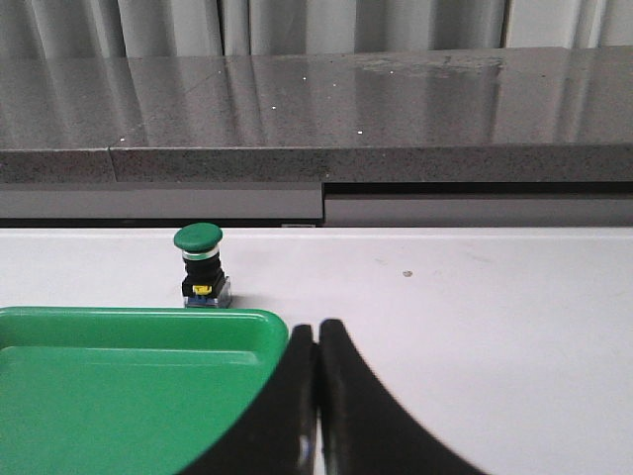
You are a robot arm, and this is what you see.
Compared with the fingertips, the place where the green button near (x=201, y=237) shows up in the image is higher.
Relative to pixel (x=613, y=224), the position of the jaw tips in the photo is lower.
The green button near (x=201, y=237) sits 0.286 m from the gripper's fingertips.
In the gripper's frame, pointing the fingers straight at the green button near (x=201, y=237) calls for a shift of 0.092 m left and 0.072 m down.
